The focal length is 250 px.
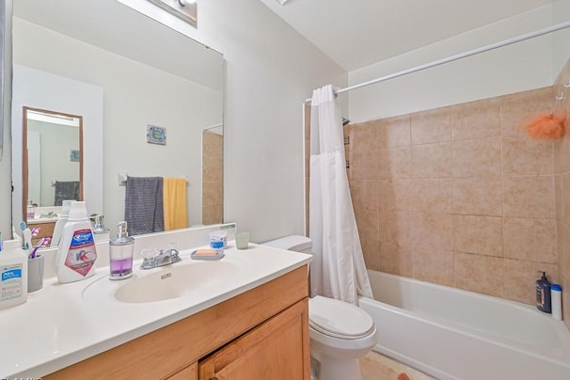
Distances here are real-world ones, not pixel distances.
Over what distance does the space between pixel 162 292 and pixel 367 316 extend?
3.22 ft

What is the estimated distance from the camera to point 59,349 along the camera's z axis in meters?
0.42

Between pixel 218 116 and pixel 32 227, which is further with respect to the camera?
pixel 218 116

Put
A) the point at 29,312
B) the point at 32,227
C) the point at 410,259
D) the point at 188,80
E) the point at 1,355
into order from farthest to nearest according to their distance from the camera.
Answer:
the point at 410,259 > the point at 188,80 > the point at 32,227 > the point at 29,312 > the point at 1,355

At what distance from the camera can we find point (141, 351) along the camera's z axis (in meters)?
0.52

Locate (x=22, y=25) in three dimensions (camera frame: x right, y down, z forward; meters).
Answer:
(-0.85, -0.53, 0.79)

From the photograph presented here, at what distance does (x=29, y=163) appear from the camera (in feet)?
2.57

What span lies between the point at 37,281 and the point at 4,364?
0.40 meters

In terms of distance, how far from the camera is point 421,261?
6.75ft

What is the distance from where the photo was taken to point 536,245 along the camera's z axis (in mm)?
1636

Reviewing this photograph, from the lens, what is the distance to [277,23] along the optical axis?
1.70 meters

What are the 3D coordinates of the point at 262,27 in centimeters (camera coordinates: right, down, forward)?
(-14, -104, 159)

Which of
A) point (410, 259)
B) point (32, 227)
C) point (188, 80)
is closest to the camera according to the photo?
point (32, 227)

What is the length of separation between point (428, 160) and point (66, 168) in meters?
2.28

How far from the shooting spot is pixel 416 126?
82.8 inches

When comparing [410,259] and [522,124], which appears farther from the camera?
[410,259]

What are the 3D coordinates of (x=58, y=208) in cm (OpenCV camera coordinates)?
(-78, 6, 83)

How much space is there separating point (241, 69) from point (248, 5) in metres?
0.42

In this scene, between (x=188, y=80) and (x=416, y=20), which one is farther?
(x=416, y=20)

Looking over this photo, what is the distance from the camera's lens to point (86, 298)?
0.64m

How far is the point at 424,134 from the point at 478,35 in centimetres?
76

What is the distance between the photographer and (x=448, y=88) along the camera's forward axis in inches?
77.9

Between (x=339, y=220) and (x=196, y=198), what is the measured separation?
3.13ft
